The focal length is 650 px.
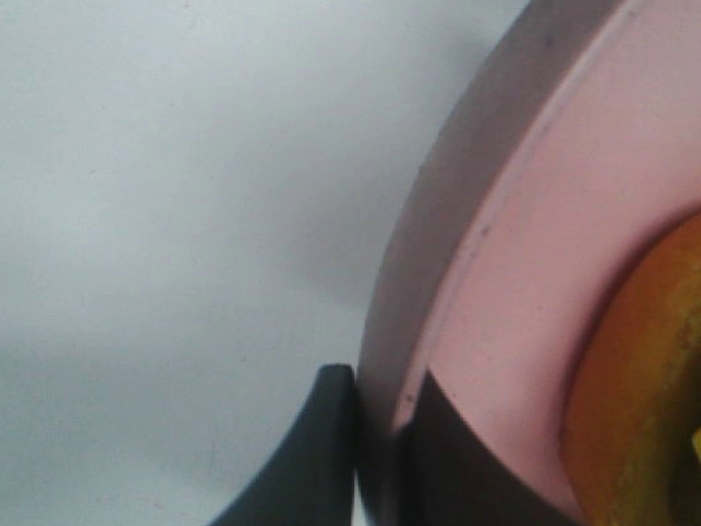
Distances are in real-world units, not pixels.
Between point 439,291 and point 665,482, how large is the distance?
0.319 feet

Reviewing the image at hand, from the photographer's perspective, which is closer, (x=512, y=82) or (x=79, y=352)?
(x=512, y=82)

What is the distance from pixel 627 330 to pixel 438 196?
7.9 cm

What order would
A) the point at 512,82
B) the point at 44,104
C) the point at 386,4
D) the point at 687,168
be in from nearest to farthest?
the point at 512,82 → the point at 687,168 → the point at 44,104 → the point at 386,4

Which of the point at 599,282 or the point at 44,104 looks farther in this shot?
the point at 44,104

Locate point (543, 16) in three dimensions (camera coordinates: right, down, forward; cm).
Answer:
(2.6, -3.3, 8.6)

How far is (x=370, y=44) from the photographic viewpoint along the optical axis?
0.214 meters

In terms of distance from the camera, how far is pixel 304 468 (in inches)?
3.22

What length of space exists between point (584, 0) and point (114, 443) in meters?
0.202

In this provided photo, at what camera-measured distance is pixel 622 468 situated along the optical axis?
0.143m

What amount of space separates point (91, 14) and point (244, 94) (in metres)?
0.047

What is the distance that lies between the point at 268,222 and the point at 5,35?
3.64 inches

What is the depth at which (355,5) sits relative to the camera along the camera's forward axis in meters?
0.206

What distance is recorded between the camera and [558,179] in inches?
4.87

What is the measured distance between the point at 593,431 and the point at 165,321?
0.441ft

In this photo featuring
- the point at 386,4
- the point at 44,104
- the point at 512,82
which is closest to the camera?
the point at 512,82

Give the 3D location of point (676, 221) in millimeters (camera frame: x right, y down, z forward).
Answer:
(74, -10, 148)

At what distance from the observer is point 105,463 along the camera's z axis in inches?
8.81

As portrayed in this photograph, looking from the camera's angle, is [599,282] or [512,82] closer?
[512,82]

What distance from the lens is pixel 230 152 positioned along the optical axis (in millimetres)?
205

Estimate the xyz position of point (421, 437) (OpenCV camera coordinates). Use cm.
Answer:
(1.0, 2.4, 9.0)

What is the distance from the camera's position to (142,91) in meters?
0.186

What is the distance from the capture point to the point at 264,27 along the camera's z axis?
0.195 m
